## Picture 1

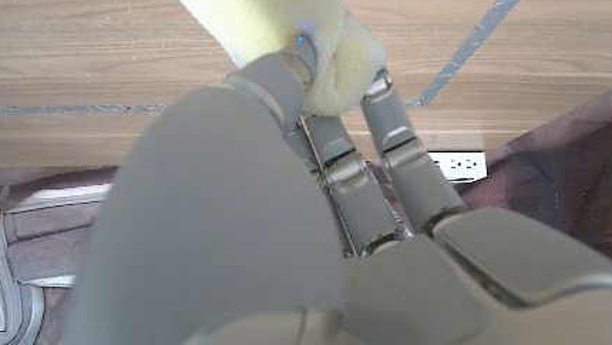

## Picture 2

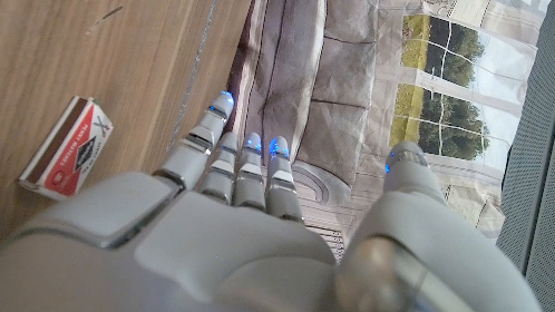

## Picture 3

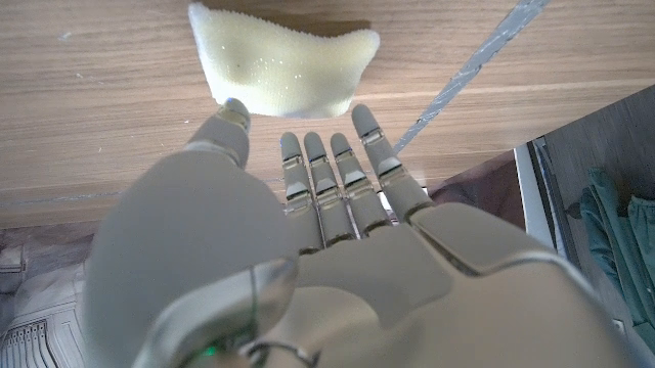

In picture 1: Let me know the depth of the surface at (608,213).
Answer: ~23.3 inches.
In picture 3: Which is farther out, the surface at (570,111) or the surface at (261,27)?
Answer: The surface at (570,111).
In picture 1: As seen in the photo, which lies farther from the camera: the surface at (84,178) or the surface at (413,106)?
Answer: The surface at (84,178).
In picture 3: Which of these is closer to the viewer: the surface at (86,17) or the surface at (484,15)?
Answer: The surface at (86,17).
